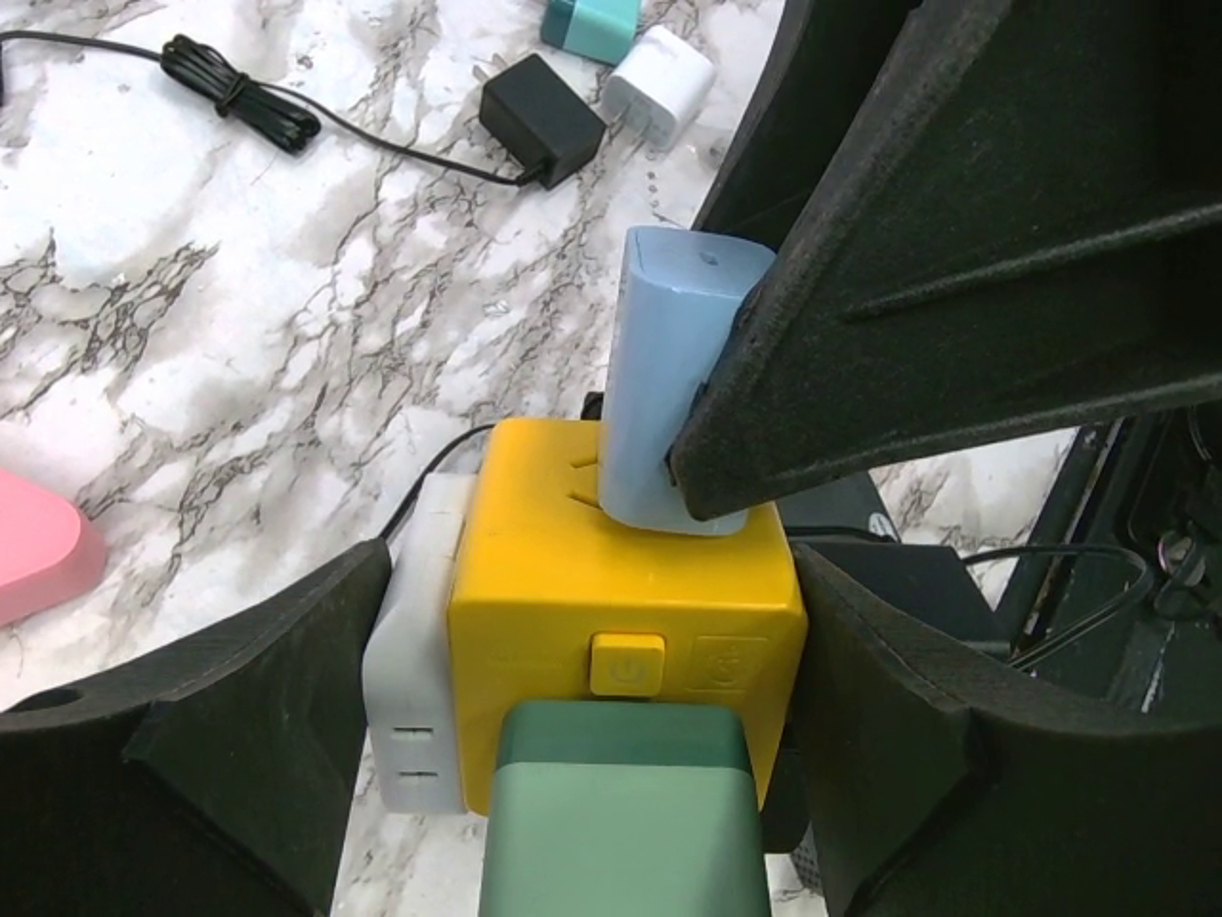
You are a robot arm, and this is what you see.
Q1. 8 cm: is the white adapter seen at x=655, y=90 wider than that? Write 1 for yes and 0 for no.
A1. 0

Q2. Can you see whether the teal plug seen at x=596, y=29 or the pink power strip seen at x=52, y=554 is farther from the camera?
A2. The teal plug

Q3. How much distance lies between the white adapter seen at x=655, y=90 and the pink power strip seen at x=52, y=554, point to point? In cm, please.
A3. Roughly 31.1 cm

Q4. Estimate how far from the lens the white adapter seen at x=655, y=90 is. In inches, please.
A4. Roughly 14.0 in

